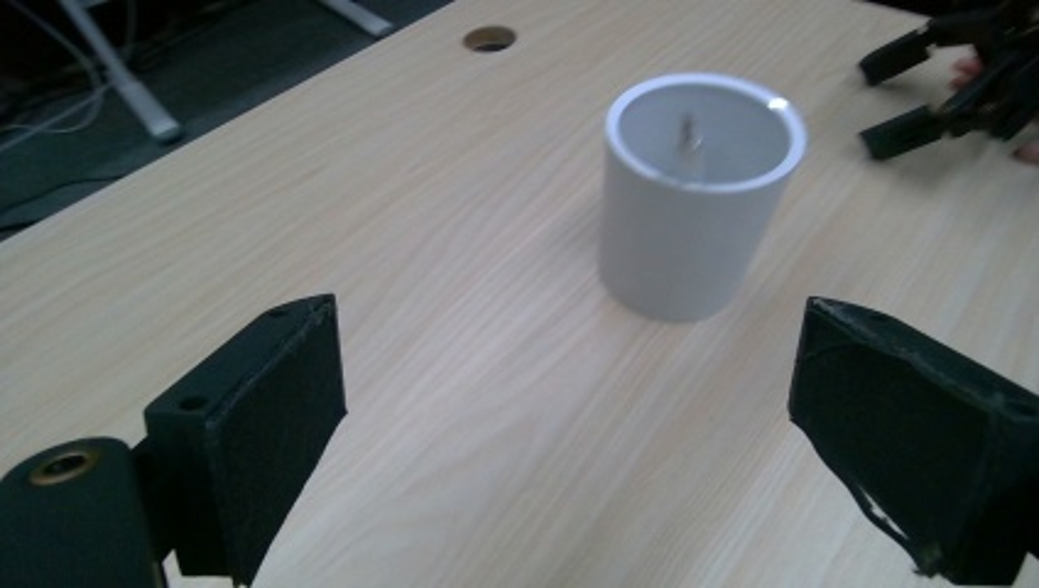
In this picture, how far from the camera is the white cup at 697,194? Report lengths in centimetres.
21.6
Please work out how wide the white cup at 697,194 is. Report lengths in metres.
0.080
